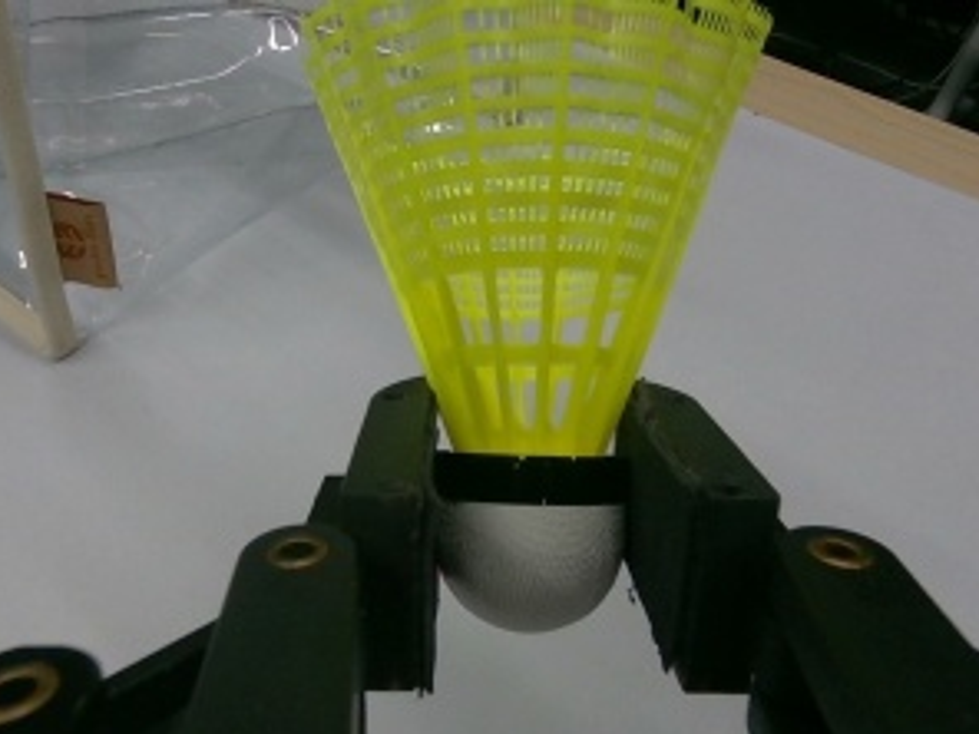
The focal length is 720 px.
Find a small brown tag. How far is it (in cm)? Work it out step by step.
Location: (77, 213)
Edge pixels: (74, 195), (90, 283)
Size in pixels = √((90 - 74)² + (283 - 195)²) = 89 px
Actual size ≈ 2.9 cm
Depth = focal length × actual size / size in pixels = 720 × 2.9 / 89 = 23.5 cm
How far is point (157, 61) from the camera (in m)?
0.37
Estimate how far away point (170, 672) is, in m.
0.07
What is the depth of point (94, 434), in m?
0.23
